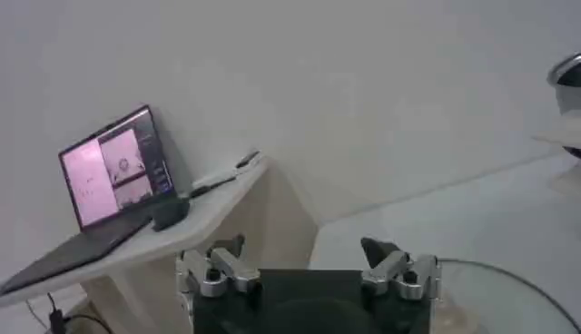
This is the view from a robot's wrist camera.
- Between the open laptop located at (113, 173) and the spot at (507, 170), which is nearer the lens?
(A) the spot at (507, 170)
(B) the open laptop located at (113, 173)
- (A)
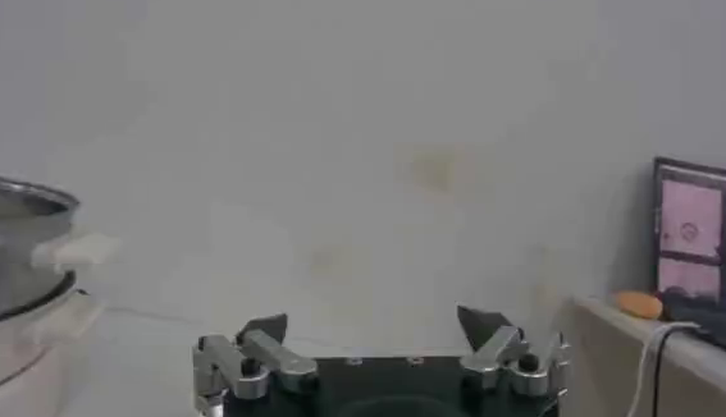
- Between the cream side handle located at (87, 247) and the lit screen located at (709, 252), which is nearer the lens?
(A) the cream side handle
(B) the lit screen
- (A)
